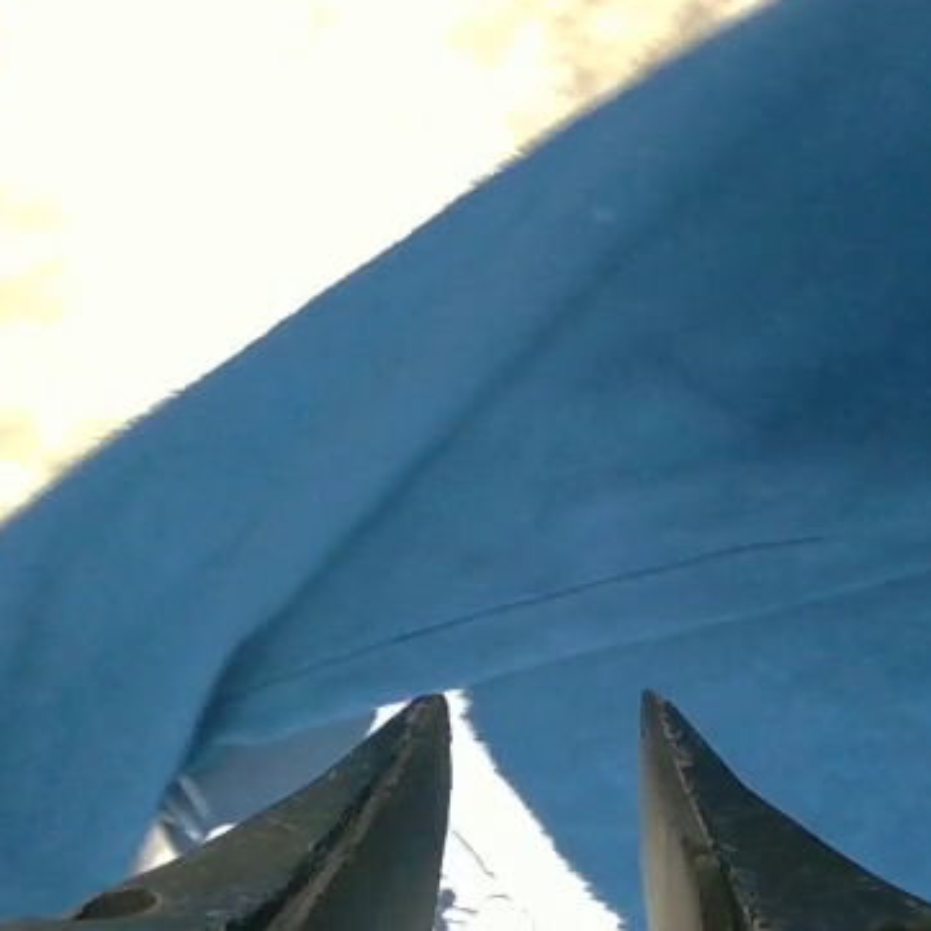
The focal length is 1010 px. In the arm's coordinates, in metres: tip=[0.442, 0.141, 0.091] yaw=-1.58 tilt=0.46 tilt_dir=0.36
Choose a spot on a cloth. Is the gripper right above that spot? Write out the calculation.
Cloth: at (891, 397)
Spot straight below the gripper: (617, 535)
Gap right in the image ~ 0.053 m
Gap up in the image ~ 0.031 m
Image right, in the arm's axes = (cos(yaw), sin(yaw)) = (cos(-1.58), sin(-1.58)) = (-0.009, -1.000)
Image up, in the arm's axes = (-sin(yaw), cos(yaw)) = (1.000, -0.009)
Move = gap right * image right + gap up * image up = 0.053 * (-0.009, -1.000) + 0.031 * (1.000, -0.009) = (0.031, -0.053) m
New position = tip + move = (0.442, 0.141) + (0.031, -0.053) = (0.473, 0.088) m
Length of the move = sqrt(0.031**2 + (-0.053)**2) = 0.061 m
Lined up (within 0.02 m)? 0.061 >= 0.02, so no
